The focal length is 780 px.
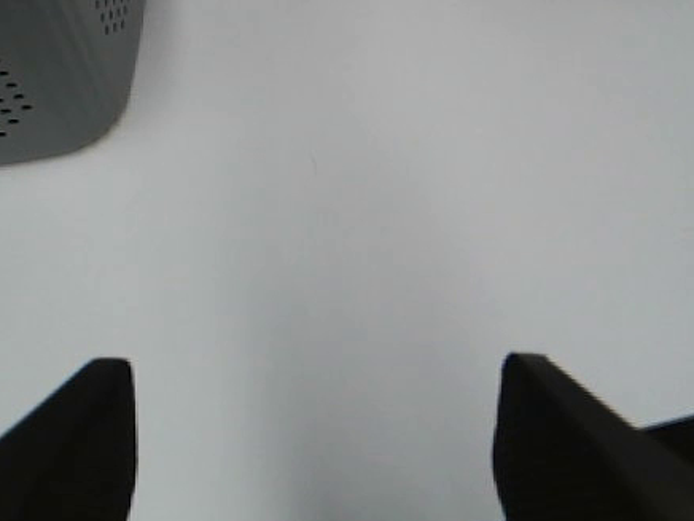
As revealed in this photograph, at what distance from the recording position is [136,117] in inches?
17.84

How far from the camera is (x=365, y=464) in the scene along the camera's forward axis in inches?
14.93

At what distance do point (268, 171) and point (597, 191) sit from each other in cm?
18.2

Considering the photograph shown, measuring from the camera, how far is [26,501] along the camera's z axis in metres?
0.08

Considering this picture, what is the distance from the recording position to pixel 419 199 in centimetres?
43.3

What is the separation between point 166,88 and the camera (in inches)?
18.13

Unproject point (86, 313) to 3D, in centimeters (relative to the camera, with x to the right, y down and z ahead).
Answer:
(-13.5, 2.7, 40.7)

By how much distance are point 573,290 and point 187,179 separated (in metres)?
0.22

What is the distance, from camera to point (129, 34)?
448 millimetres

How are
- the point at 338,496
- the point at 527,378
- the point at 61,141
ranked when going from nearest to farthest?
the point at 527,378
the point at 338,496
the point at 61,141

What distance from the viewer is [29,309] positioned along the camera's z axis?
0.41 metres

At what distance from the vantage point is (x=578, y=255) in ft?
1.38

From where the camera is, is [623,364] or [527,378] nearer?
[527,378]

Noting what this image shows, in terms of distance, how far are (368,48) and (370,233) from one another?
124 millimetres

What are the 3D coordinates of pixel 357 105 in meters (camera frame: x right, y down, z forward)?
(0.006, -0.091, 0.456)

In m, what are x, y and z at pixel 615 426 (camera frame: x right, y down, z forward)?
(0.032, 0.020, 0.098)

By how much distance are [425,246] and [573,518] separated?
0.33m

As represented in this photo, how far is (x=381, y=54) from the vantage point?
0.47 m

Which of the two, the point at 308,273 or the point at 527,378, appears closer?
the point at 527,378

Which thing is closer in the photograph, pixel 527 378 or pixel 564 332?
pixel 527 378

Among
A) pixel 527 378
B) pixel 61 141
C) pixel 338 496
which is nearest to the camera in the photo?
pixel 527 378

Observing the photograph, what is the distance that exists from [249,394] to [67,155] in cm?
17.6

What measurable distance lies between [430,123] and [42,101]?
8.35 inches
